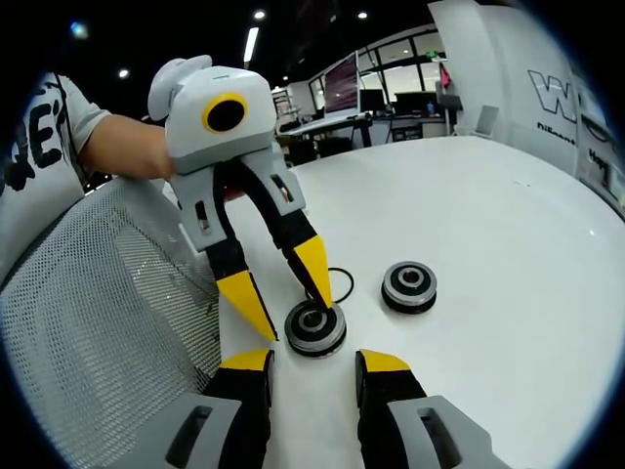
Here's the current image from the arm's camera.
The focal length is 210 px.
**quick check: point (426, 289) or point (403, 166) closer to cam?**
point (426, 289)

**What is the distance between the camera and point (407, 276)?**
about 145 mm

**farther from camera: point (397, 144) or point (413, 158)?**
point (397, 144)

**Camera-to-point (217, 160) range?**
about 128 mm

